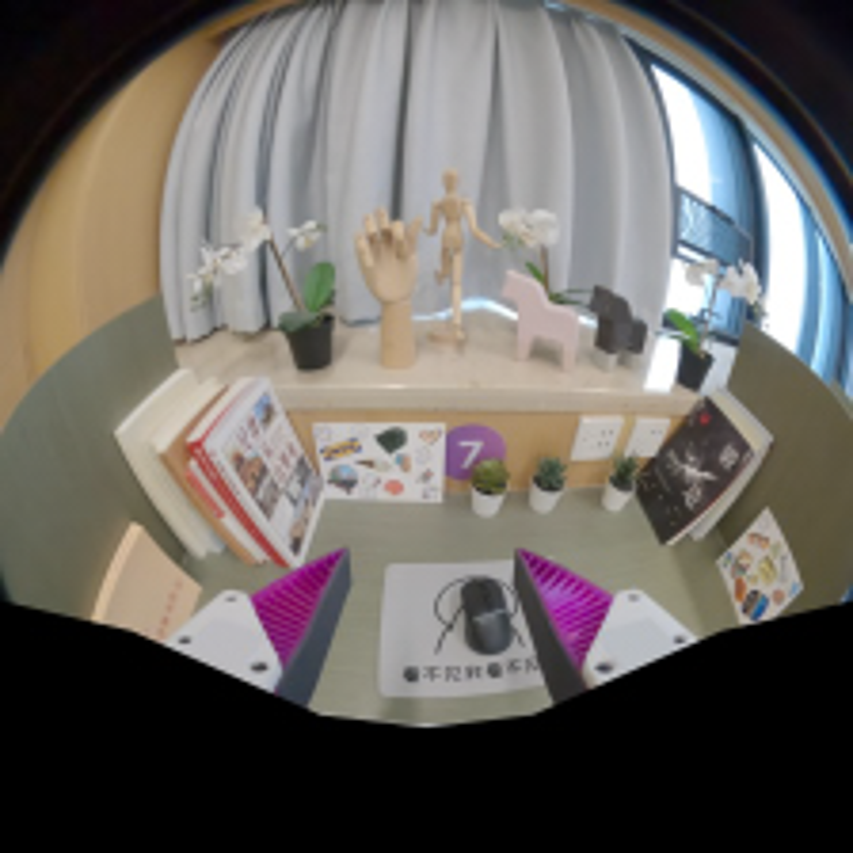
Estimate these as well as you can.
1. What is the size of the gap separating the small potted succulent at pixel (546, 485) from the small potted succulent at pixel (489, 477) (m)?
0.044 metres
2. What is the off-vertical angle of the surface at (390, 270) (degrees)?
9°
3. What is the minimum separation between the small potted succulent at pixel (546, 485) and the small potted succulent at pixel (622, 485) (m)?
0.085 metres
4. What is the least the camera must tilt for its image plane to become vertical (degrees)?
35°
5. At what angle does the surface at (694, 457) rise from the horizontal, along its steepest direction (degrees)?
63°
